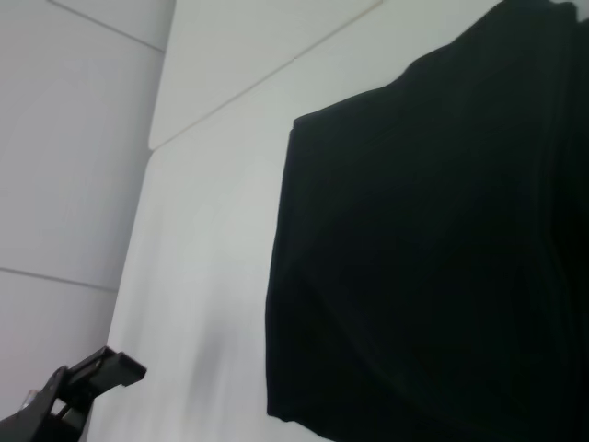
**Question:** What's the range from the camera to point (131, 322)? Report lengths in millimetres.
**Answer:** About 723mm.

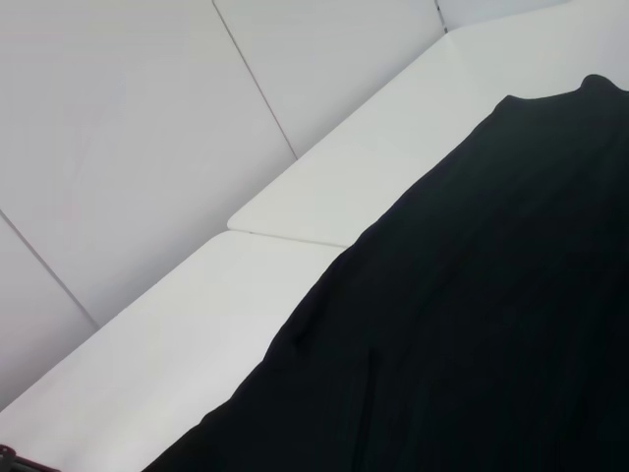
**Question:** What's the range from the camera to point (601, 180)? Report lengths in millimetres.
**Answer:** About 515mm.

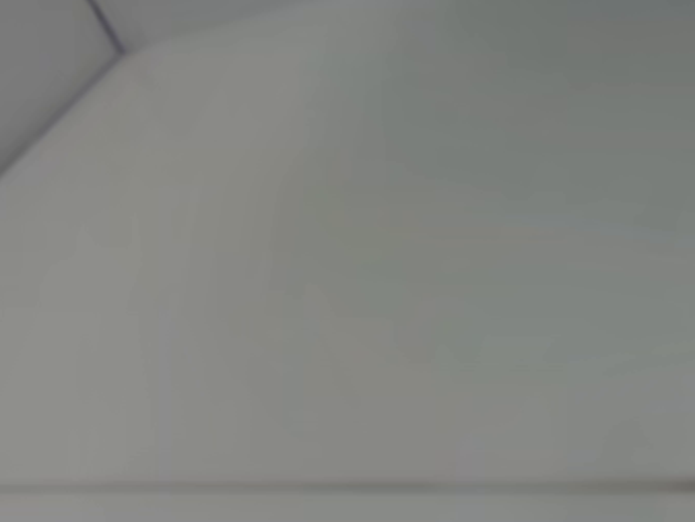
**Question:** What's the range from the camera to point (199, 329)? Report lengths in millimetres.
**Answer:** About 682mm.

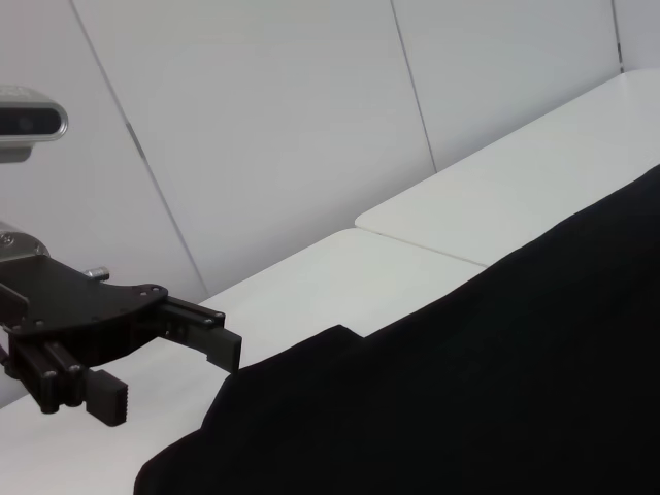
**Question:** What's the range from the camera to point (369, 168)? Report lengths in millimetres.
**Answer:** About 912mm.

